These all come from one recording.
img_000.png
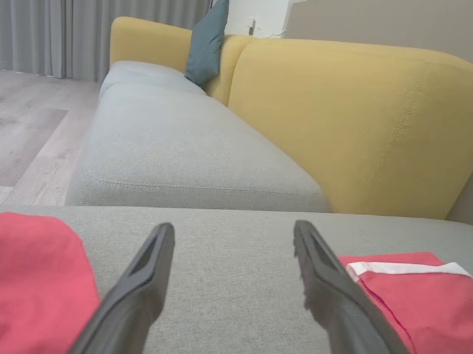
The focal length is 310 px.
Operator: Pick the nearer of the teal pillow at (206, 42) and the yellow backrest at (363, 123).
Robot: The yellow backrest
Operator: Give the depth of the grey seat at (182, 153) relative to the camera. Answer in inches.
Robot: About 26.7 inches
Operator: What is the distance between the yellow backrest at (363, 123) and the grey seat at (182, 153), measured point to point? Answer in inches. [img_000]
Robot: About 16.2 inches
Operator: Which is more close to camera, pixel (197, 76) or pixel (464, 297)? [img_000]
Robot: Pixel (464, 297)
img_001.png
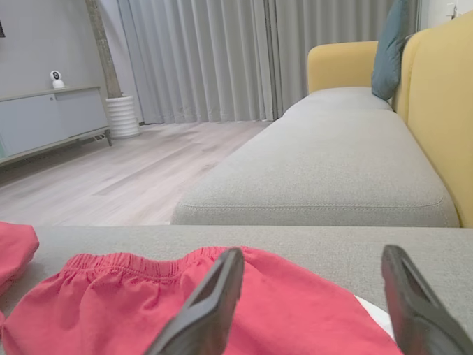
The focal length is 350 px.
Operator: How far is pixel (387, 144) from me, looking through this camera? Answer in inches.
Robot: About 34.3 inches
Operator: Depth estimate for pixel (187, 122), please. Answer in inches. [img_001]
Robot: About 165.4 inches
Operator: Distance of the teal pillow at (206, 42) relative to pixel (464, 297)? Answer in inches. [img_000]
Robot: About 70.6 inches
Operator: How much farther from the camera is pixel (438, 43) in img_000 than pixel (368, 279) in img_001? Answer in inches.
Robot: 24.4 inches
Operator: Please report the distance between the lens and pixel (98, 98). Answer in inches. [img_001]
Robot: About 125.8 inches
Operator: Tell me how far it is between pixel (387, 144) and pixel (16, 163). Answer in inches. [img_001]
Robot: About 117.0 inches
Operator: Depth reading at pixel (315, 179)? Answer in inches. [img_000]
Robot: About 33.1 inches
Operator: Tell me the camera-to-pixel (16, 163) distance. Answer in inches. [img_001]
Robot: About 119.1 inches
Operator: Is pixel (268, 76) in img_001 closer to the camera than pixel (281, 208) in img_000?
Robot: No
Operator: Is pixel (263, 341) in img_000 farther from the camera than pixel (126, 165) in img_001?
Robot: No
